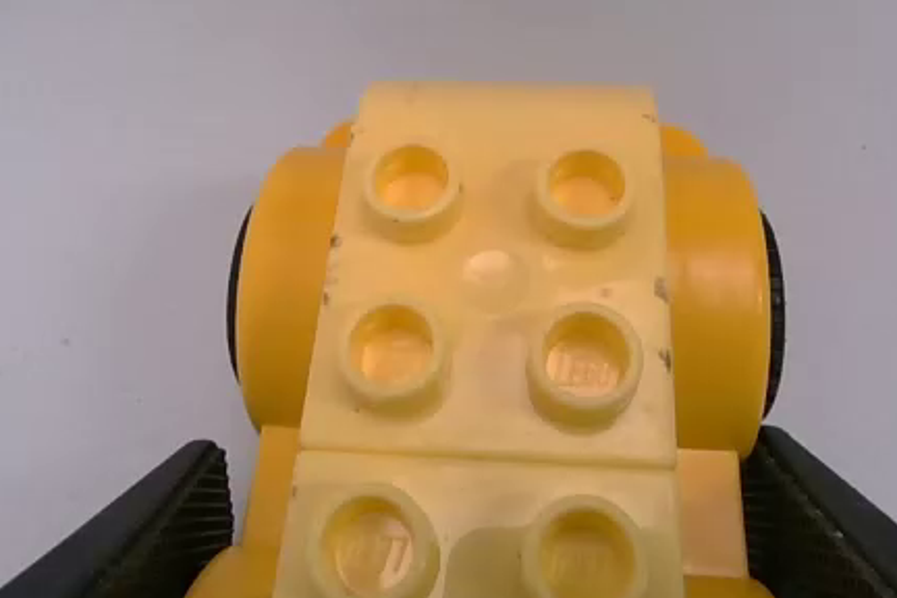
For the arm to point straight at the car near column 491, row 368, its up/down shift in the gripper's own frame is 2.8 cm up.
